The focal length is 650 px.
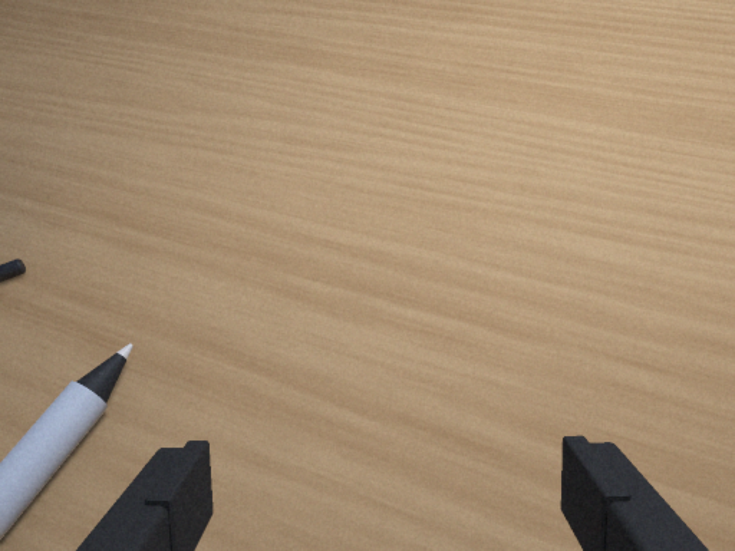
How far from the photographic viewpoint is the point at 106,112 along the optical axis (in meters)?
0.38

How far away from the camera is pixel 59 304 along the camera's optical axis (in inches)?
11.54

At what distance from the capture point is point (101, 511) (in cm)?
23.0

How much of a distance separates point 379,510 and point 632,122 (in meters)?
0.23

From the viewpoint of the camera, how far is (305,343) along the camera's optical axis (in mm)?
265

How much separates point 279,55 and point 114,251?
0.17 m

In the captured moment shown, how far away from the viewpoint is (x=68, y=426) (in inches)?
9.33

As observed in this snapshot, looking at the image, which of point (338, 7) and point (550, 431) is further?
point (338, 7)

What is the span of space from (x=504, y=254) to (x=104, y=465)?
0.18 m

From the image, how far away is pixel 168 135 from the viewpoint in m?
0.36

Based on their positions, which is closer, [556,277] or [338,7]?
[556,277]

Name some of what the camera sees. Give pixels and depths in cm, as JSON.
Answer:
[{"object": "marker", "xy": [55, 438], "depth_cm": 23.4}]

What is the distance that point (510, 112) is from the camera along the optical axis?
0.34m

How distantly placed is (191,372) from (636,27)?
1.028ft

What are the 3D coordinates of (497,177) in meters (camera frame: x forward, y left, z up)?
(0.313, -0.063, 0.047)

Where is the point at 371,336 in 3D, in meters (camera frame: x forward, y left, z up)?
(0.264, -0.001, -0.025)

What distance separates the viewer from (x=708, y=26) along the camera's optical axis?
0.37 m
